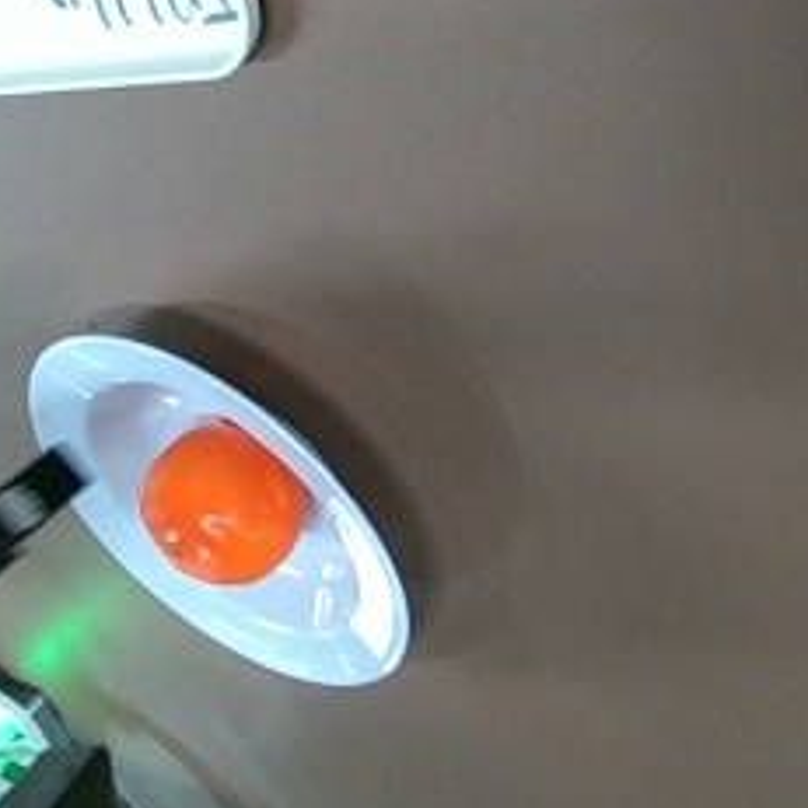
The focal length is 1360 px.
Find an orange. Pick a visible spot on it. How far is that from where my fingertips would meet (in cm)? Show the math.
Where the fingertips would meet: pixel (520, 760), depth ≈ 16.4 cm
Orange: pixel (225, 505), depth ≈ 59.4 cm
Ahead = object depth - fingertip depth = 59.4 - 16.4 = 43.0 cm
Right of the fingertips ≈ -15.8 cm
Down from the fingertips ≈ 4.5 cm
Distance = sqrt(ahead^2 + right^2 + down^2) = sqrt(43.0^2 + (-15.8)^2 + 4.5^2) = 46.0 cm
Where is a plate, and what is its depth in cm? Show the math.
Position in the image: (106, 400)
Edges: (57, 346), (384, 672)
Apparent size = sqrt((384 - 57)^2 + (672 - 346)^2) = 462 px
Actual size ≈ 21.4 cm
Depth = focal length * actual size / apparent size = 1360 * 21.4 / 462 = 63.0 cm
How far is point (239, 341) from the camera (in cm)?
60.0
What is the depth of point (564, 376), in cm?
50.5
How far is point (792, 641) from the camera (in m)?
0.535
